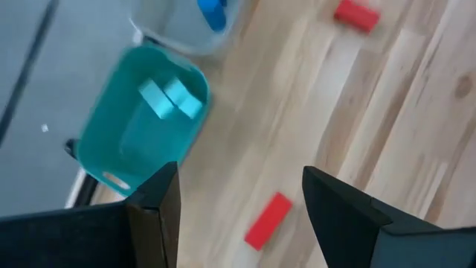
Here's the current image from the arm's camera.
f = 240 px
* **the red bar block seen at (273, 214) - width:** 3.0 cm
* **range to the teal bin:** 41.3 cm
* **real distance the teal bin seen at (134, 140) to the red bar block seen at (273, 214):** 26.1 cm
* **the red bar block seen at (273, 214) len:** 9.2 cm
